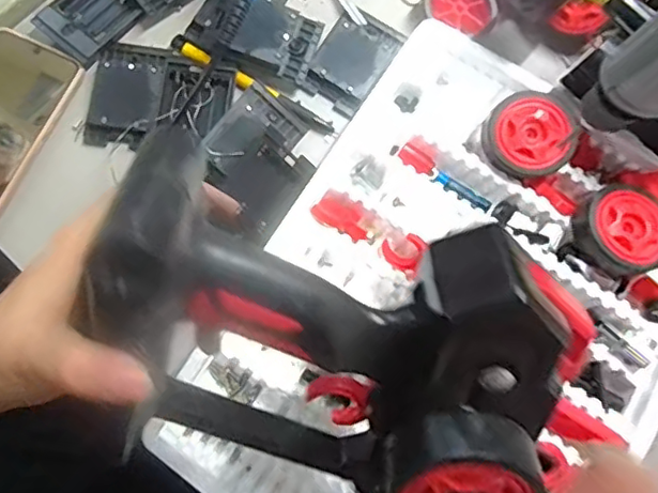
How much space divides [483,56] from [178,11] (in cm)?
23.0

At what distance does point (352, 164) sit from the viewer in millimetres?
428

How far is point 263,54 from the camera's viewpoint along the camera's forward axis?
0.44m

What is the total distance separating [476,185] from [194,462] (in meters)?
0.26

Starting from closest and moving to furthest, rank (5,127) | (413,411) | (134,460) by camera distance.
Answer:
(413,411)
(5,127)
(134,460)

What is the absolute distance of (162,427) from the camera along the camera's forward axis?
1.209ft

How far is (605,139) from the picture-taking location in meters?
0.46

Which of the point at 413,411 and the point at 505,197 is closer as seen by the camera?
the point at 413,411

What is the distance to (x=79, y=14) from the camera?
43.7 cm

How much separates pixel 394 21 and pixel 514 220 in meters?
0.18

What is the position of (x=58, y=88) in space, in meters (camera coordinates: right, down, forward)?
(-0.196, -0.115, 0.418)

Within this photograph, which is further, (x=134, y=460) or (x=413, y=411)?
(x=134, y=460)

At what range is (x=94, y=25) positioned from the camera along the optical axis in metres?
0.44

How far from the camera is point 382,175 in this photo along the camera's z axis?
0.44 meters

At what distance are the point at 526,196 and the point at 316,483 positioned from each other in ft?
0.77

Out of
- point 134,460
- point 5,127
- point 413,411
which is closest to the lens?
point 413,411

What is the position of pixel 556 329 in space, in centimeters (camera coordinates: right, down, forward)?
(8.0, 2.8, 24.3)

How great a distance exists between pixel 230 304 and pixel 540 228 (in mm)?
275

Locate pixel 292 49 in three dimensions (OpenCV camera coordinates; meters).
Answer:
(-0.028, -0.147, 0.450)

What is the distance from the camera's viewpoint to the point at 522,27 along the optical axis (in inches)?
19.87

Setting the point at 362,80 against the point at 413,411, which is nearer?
the point at 413,411

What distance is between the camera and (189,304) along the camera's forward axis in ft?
0.78

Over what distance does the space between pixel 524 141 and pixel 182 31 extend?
26.0cm
